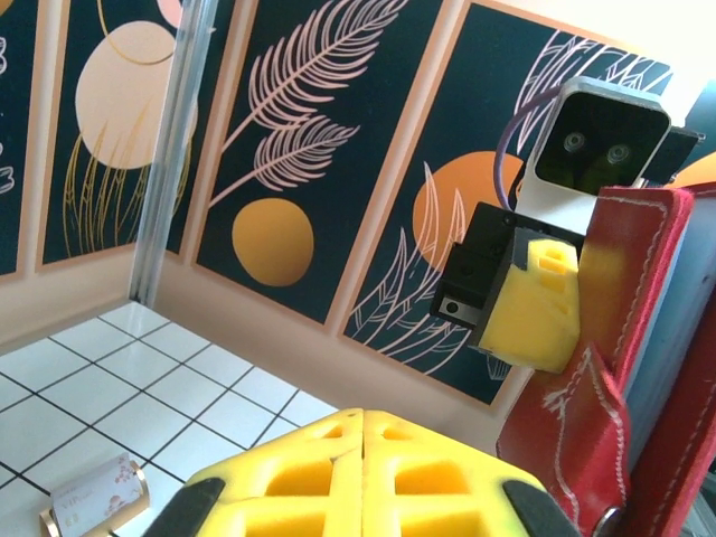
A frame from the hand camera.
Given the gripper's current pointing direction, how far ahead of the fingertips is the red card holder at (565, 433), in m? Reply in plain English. The red card holder at (565, 433) lies ahead of the gripper tips, along the gripper axis, by 0.018 m.
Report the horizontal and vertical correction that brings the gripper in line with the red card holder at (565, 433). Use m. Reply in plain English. You point straight at the red card holder at (565, 433) after moving 0.055 m to the right and 0.019 m down.
